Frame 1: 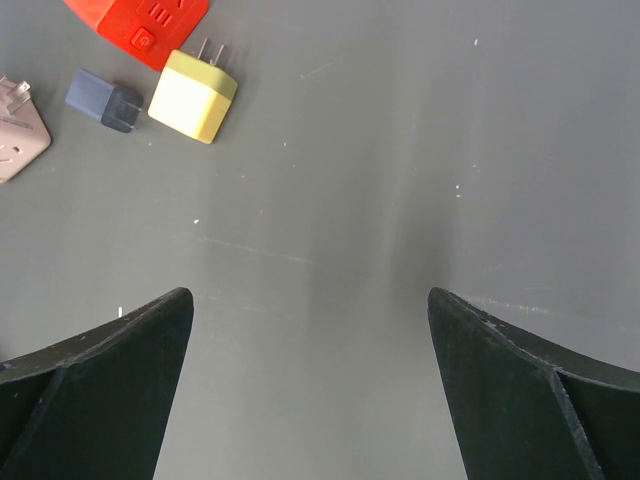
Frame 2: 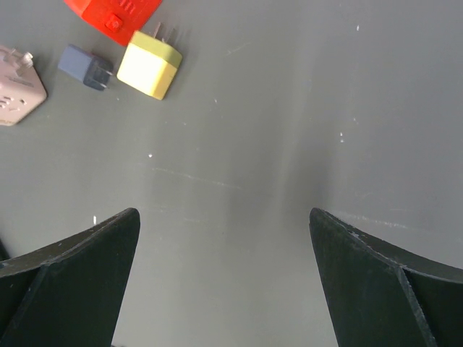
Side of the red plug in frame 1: left.
